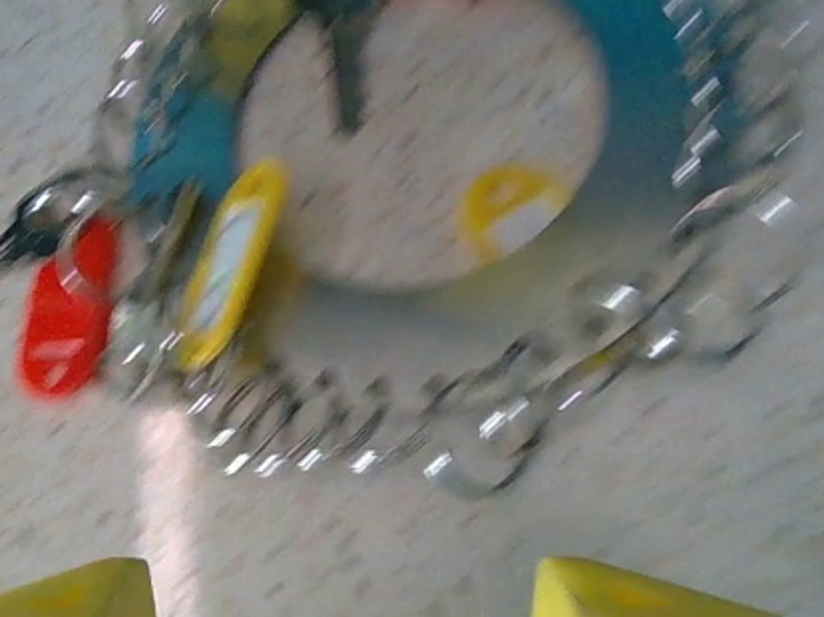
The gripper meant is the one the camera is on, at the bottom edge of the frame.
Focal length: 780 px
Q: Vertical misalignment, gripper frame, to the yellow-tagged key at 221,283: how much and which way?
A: The vertical component of the yellow-tagged key at 221,283's offset from the gripper axis, in the wrist image, is 0.2 cm up.
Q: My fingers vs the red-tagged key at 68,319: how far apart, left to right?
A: The lateral offset of the red-tagged key at 68,319 from the gripper fingertips is 6.4 cm left.
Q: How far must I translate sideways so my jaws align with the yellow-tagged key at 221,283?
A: To line the gripper up with the yellow-tagged key at 221,283, it needs to move 2.5 cm left.
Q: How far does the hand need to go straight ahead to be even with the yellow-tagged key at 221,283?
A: The remaining forward travel before the fingers are even with the yellow-tagged key at 221,283 is 8.5 cm.
